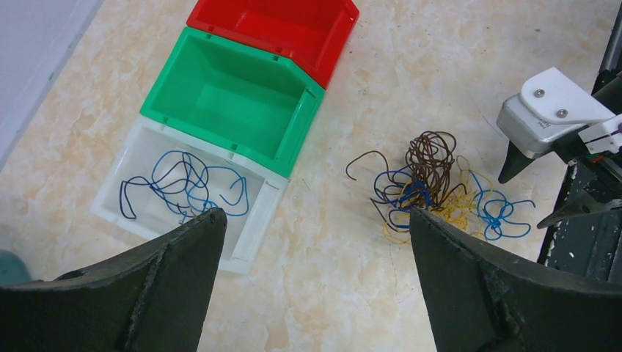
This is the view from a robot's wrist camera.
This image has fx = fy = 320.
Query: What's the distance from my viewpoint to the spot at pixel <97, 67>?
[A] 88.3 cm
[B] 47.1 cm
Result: [B] 47.1 cm
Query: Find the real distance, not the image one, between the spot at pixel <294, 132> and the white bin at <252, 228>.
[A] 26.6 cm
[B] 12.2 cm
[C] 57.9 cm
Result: [B] 12.2 cm
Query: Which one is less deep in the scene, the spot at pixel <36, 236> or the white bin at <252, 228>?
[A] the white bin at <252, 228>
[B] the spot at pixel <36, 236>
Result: [A] the white bin at <252, 228>
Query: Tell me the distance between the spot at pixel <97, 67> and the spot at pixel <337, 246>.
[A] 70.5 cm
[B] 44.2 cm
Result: [B] 44.2 cm
